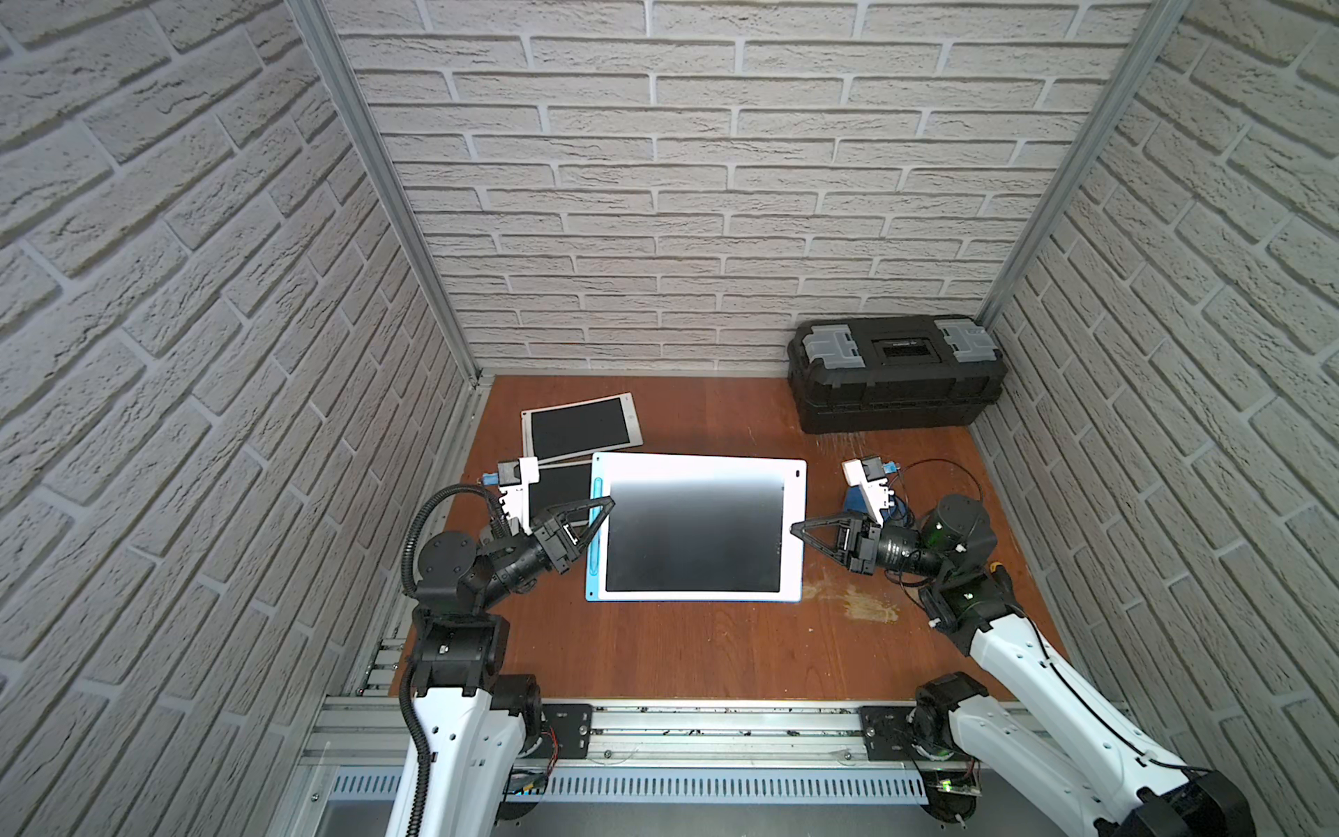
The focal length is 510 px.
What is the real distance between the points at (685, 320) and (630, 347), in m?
0.15
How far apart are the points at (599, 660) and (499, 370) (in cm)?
75.9
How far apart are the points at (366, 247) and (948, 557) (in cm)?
100.3
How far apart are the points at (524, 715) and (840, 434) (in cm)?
80.5
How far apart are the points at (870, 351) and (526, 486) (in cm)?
74.6
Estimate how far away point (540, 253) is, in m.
1.02
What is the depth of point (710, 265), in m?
1.05
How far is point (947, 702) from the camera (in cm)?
65.1
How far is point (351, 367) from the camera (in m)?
0.82
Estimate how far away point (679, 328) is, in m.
1.18
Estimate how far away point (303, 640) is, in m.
0.73
